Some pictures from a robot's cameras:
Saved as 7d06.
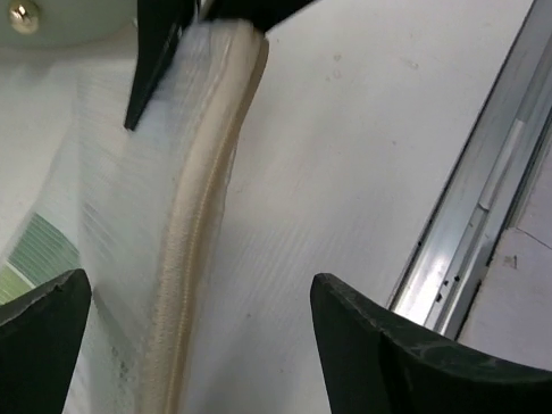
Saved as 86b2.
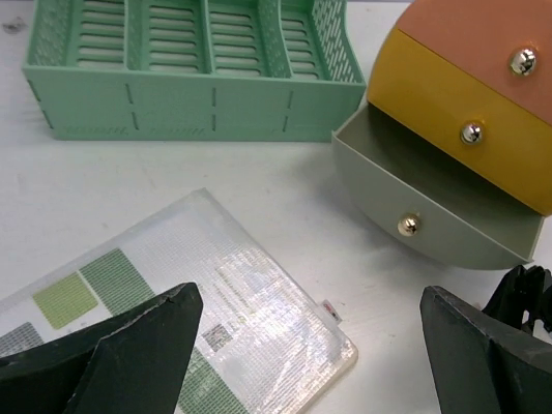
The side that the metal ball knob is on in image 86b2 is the right.
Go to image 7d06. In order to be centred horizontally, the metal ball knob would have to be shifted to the right.
